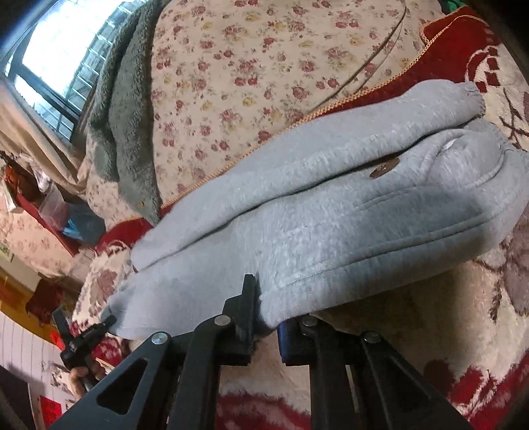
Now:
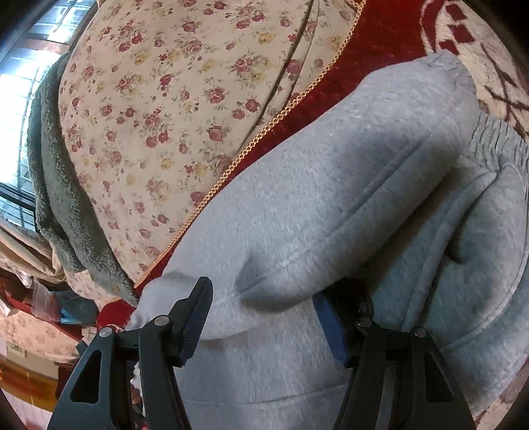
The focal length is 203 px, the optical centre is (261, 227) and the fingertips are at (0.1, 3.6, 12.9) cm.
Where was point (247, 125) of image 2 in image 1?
[324, 95]
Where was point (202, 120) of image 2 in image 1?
[291, 79]
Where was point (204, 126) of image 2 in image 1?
[291, 84]
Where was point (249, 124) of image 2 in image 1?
[326, 95]
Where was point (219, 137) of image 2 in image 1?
[300, 96]
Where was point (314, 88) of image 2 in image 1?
[381, 88]
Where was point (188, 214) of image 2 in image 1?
[249, 147]
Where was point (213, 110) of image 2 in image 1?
[301, 76]
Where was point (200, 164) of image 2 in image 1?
[278, 110]
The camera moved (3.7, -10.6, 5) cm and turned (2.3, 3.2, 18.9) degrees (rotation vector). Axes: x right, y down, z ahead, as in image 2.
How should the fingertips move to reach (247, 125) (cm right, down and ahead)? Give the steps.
In image 1: (324, 95)
Lens distortion: too large to triangulate
Estimated depth ≈ 26.7 cm
Right of the camera ≈ -2.0 cm
Down from the camera ≈ -14.9 cm
Offset = (right, down, depth) − fingertips = (-2.0, -14.9, 26.7) − (0.1, 3.6, 12.9) = (-2.1, -18.5, 13.8) cm
Is that point where the fingertips would close? no
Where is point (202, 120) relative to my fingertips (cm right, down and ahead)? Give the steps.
In image 1: (291, 79)
Lens distortion: too large to triangulate
Estimated depth ≈ 26.9 cm
Right of the camera ≈ -8.9 cm
Down from the camera ≈ -16.4 cm
Offset = (right, down, depth) − fingertips = (-8.9, -16.4, 26.9) − (0.1, 3.6, 12.9) = (-9.0, -20.0, 14.0) cm
Is that point where the fingertips would close? no
